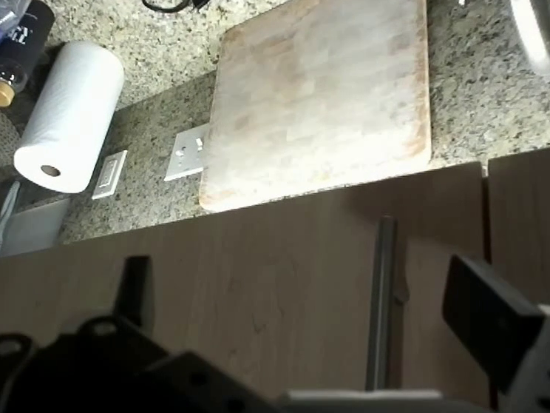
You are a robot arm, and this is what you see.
Estimate depth: the paper towel roll. Reply in plain English. 1083 mm.
Ignore everything else; how wide is the paper towel roll? Reply in plain English. Probably around 149 mm.
Let me know the length of the paper towel roll. Reply in plain English. I make the paper towel roll about 324 mm.
